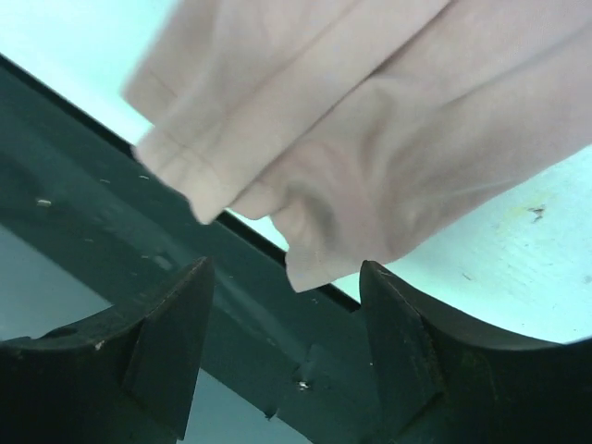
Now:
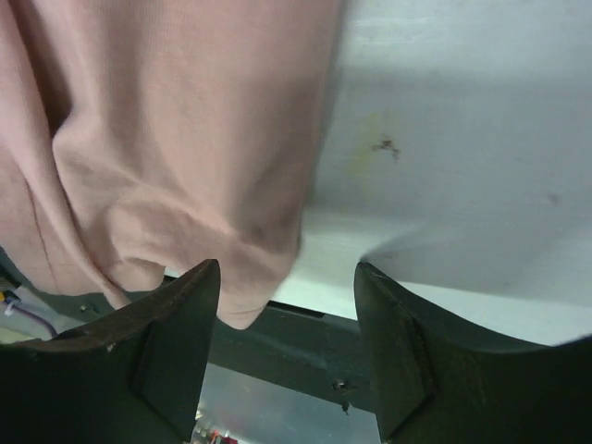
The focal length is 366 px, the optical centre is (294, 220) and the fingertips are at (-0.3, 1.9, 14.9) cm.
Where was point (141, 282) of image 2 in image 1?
[255, 208]
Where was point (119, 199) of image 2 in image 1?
[325, 140]
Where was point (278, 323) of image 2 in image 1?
[300, 304]
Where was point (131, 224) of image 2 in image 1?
[323, 160]
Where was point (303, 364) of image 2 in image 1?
[282, 354]
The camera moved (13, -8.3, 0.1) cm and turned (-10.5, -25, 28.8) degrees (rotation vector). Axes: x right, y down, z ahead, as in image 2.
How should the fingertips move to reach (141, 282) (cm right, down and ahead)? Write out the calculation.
Match in image 1: (255, 208)
Lens distortion: small
Without the rotation = (255, 208) rotated by (10.5, 25, -28.8) degrees = (395, 120)
Disparity in x = 395 − 141 = 254 px
Pixels from centre = 395 − 294 = 101 px
Depth = (focal length × move right − pixels from centre × move ahead) ÷ disparity = (366 × 13 − 101 × 0.1) ÷ 254 = (4758 − 10.1) ÷ 254 = 4747.9 ÷ 254 = 18.7 cm
Right of the camera = (x − centre x) × depth ÷ focal length = (141 − 294) × 18.7 ÷ 366 = -7.8 cm
Down from the camera = (y − centre y) × depth ÷ focal length = (282 − 220) × 18.7 ÷ 366 = 3.2 cm
Offset = (right, down, depth) − fingertips = (-7.8, 3.2, 18.7) − (-0.3, 1.9, 14.9) = (-7.5, 1.3, 3.8) cm
Is that point where the fingertips would close? no
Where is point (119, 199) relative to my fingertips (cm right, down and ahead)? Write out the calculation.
Match in image 1: (325, 140)
Lens distortion: small
Without the rotation = (325, 140) rotated by (10.5, 25, -28.8) degrees = (431, 3)
Disparity in x = 431 − 119 = 312 px
Pixels from centre = 431 − 294 = 137 px
Depth = (focal length × move right − pixels from centre × move ahead) ÷ disparity = (366 × 13 − 137 × 0.1) ÷ 312 = (4758 − 13.7) ÷ 312 = 4744.3 ÷ 312 = 15.2 cm
Right of the camera = (x − centre x) × depth ÷ focal length = (119 − 294) × 15.2 ÷ 366 = -7.3 cm
Down from the camera = (y − centre y) × depth ÷ focal length = (199 − 220) × 15.2 ÷ 366 = -0.9 cm
Offset = (right, down, depth) − fingertips = (-7.3, -0.9, 15.2) − (-0.3, 1.9, 14.9) = (-7.0, -2.8, 0.3) cm
Is that point where the fingertips would close? no
